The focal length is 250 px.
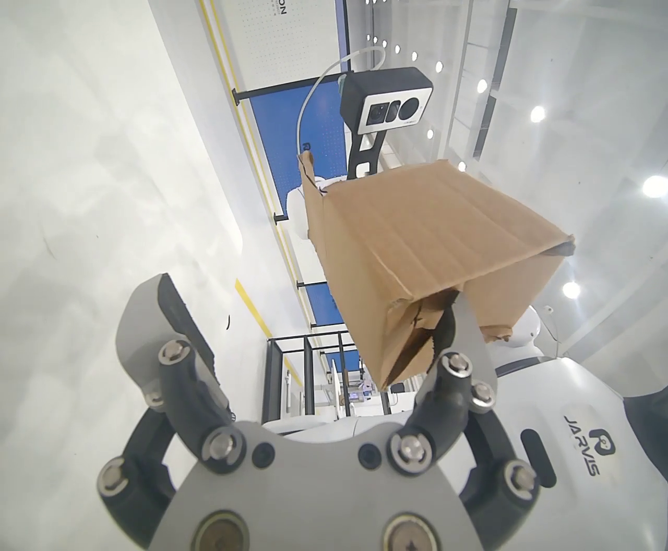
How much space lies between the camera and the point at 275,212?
3502 millimetres

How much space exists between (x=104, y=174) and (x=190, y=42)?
230.0cm

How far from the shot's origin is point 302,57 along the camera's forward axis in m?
2.154

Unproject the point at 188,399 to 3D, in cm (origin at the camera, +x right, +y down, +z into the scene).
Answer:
(-3.6, 3.3, 6.7)

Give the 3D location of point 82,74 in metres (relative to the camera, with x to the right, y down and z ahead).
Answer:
(-0.215, -0.186, 0.201)

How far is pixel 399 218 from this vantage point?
0.109 metres

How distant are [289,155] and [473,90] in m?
3.963

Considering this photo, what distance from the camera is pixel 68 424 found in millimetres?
167

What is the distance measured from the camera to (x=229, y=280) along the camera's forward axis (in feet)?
1.640

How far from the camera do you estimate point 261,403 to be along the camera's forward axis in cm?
212.5

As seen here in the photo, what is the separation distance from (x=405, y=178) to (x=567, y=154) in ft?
16.136

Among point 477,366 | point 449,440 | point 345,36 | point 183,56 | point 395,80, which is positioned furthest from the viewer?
point 345,36

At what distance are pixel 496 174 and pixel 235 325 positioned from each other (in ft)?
16.857

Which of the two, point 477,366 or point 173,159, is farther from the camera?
point 173,159

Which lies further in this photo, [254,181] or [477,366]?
[254,181]

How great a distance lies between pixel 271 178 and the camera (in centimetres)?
305.2

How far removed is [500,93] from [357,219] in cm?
565.5

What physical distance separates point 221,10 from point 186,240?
2738 mm

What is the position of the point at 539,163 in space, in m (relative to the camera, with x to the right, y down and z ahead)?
(3.386, -1.798, 3.613)

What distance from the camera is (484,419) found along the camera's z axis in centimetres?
7.2

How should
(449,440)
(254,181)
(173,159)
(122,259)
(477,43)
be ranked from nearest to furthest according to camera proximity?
(449,440) < (122,259) < (173,159) < (254,181) < (477,43)

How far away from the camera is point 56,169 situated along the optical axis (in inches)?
7.00

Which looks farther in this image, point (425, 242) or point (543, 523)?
point (543, 523)
